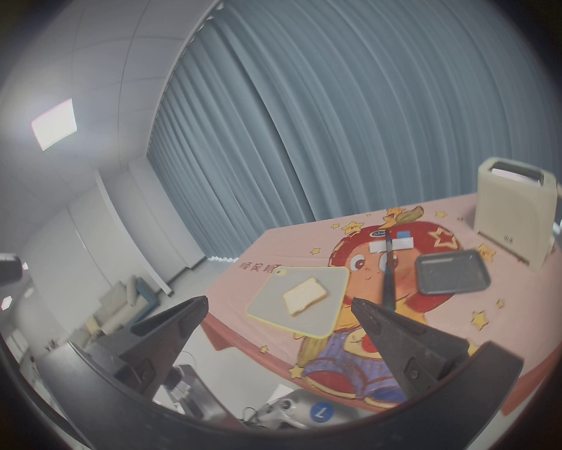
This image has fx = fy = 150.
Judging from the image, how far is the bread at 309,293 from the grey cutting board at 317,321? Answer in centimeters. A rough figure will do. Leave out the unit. 7
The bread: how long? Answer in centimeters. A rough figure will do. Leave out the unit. 10
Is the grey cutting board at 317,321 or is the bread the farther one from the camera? bread
